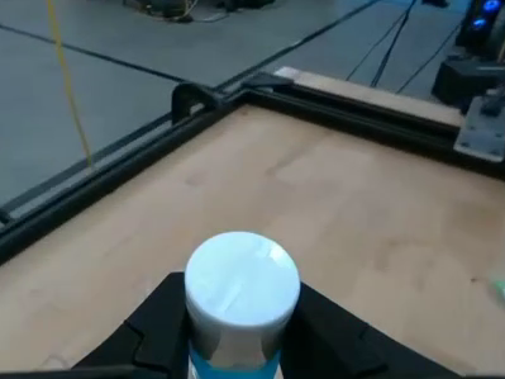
### How much jaw opening does the white cap near (241, 275) require? Give it in m.
About 0.021 m

### Depth estimate for the white cap near (241, 275), please. Give it in m.
About 0.082 m

### What depth does the camera see the black frame rail near (399, 129) at? Give it in m.
About 0.513 m

